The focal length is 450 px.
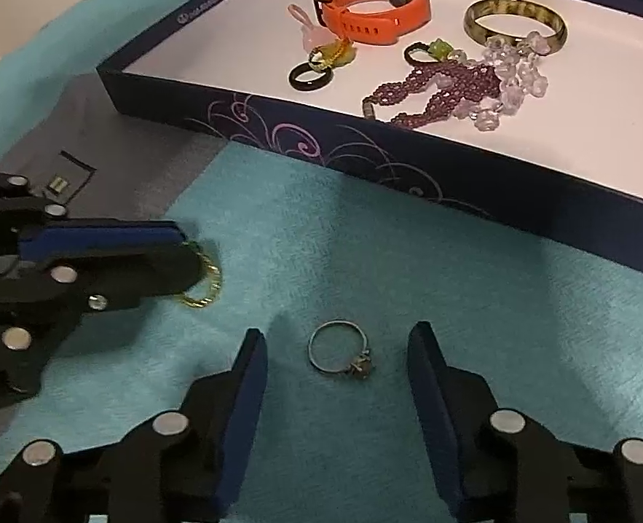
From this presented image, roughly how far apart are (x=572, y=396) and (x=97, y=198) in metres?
0.21

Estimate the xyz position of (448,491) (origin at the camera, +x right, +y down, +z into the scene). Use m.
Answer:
(0.023, 0.043, 0.073)

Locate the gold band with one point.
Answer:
(204, 288)

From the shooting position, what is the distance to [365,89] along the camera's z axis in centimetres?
20.3

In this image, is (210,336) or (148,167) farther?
(148,167)

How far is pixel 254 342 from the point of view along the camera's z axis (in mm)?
114

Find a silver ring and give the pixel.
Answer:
(361,368)

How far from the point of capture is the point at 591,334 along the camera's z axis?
0.12 meters

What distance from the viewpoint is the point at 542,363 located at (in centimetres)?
11.6

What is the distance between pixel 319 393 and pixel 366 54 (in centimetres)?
17.8

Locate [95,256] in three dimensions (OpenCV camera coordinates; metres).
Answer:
(-0.068, -0.001, 0.122)

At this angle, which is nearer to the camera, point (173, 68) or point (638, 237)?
point (638, 237)

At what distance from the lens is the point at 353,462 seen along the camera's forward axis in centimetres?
11.1

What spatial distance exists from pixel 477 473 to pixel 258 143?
0.517 feet

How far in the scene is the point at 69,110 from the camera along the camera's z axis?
0.25m

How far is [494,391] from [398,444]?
3.1cm

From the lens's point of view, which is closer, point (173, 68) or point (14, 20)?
point (173, 68)

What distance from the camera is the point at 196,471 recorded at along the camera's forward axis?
7.2 cm

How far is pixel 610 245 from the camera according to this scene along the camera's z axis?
12.4 centimetres
